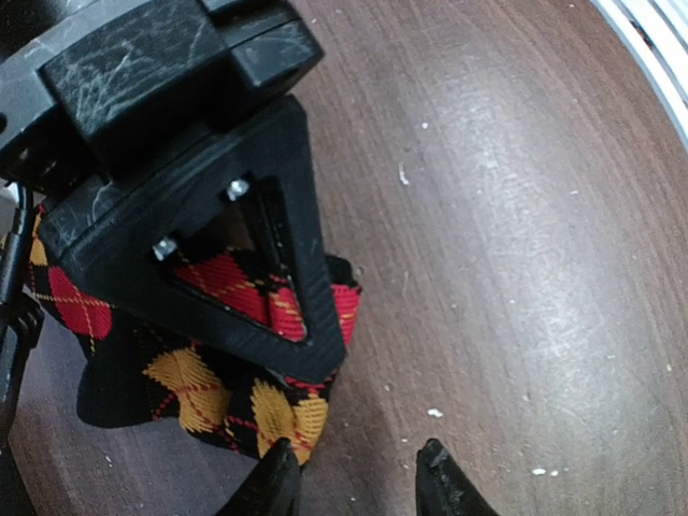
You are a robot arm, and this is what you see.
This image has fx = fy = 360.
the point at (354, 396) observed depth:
125 mm.
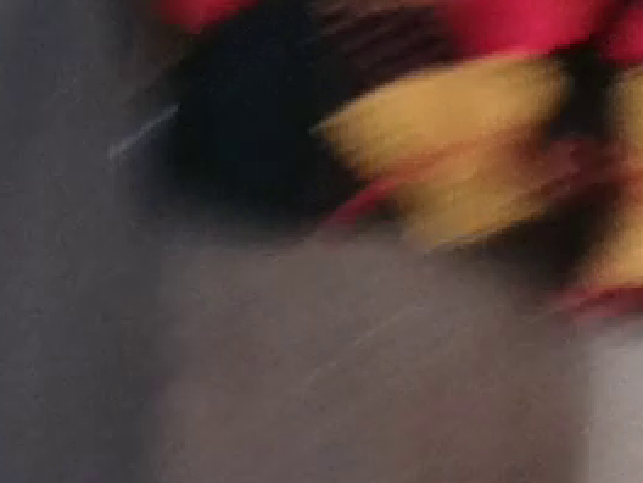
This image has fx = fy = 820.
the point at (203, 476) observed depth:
172 mm.
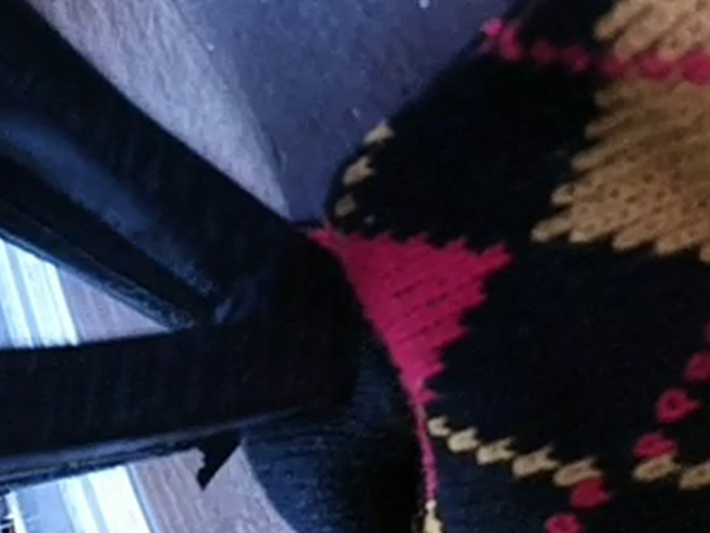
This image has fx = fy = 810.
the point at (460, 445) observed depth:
71 mm.
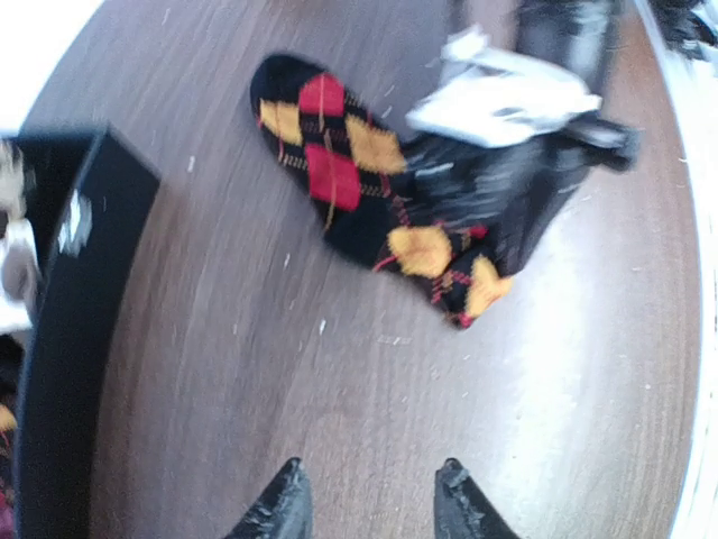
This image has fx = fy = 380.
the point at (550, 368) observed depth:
216 mm.
